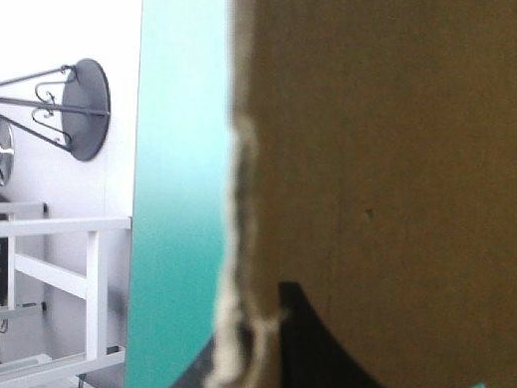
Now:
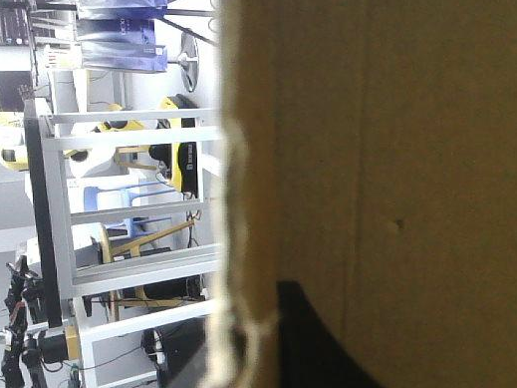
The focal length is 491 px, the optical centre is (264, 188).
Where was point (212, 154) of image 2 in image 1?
[29, 253]
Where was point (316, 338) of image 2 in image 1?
on the gripper
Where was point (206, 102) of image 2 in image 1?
[22, 196]
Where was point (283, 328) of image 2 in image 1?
on the gripper
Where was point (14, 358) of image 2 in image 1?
out of view
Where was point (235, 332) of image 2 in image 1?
on the gripper
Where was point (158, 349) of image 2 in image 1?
out of view
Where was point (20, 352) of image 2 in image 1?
out of view
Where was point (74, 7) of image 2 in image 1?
out of view
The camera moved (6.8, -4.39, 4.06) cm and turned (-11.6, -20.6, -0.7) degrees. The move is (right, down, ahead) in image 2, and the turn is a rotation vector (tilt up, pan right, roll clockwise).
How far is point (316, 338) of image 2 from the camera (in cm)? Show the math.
In image 1: it moves with the camera, so can't triangulate
Depth ≈ 8.9 cm
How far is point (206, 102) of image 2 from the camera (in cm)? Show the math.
In image 1: (22, 196)
Lens distortion: small
Without the rotation = (22, 196) rotated by (11.6, 20.6, 0.7) degrees = (214, 97)
Disparity in x = 214 - 206 = 8 px, too small to triangulate
Depth ≈ 345.6 cm
